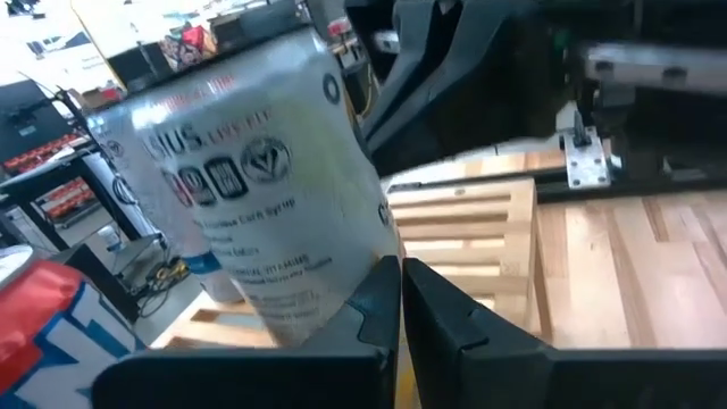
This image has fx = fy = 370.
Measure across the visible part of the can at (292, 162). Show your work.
Physical size ≈ 4.7 cm
Opposite edges: (202, 227), (349, 122)
Size in the image = sqrt((349 - 202)^2 + (227 - 122)^2) = 181 px
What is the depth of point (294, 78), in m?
0.08
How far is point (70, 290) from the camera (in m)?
0.12
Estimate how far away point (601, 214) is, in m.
0.47
